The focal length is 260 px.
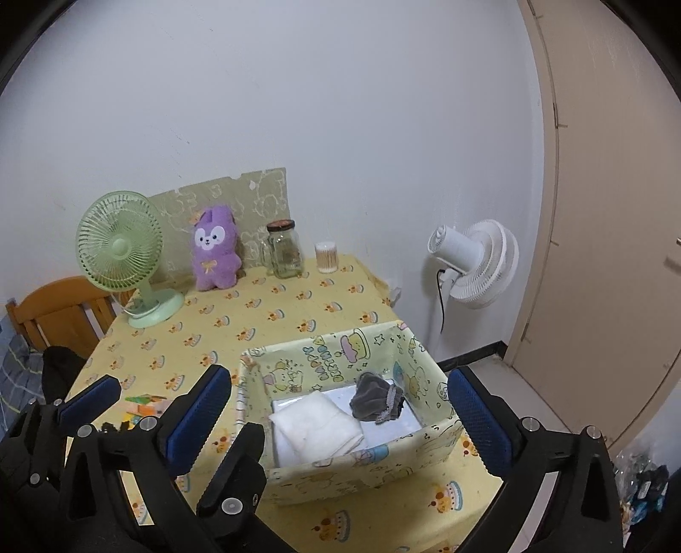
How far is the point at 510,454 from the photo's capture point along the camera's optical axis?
55 millimetres

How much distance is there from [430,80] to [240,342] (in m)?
0.914

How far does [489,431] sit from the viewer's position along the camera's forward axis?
68mm

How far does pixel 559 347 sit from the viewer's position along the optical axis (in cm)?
86.5

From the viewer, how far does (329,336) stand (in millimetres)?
297

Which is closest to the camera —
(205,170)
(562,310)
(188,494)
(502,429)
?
(502,429)

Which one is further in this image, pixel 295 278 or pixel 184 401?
pixel 295 278

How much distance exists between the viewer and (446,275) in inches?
29.58

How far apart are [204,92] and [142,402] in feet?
2.435

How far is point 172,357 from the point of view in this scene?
16.33 inches

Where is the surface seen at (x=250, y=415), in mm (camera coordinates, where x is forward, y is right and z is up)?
(222, -84, -117)

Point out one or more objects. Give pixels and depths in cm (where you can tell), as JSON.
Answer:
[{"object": "wooden chair", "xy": [55, 311]}, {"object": "crumpled grey cloth", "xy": [377, 398], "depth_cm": 27.7}, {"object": "green desk fan", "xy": [124, 255], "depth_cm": 39.5}, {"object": "glass jar", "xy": [285, 251]}, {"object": "purple plush toy", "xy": [213, 255], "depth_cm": 61.6}, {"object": "yellow cartoon-print fabric box", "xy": [298, 474], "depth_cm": 15.6}]

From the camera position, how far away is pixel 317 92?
1.870 ft

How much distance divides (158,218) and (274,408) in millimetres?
448

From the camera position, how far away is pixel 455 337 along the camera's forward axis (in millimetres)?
1133

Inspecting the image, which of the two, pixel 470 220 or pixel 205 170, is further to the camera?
pixel 470 220

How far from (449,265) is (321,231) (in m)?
0.396

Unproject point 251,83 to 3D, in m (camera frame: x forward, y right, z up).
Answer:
(0.513, -0.236, 0.571)
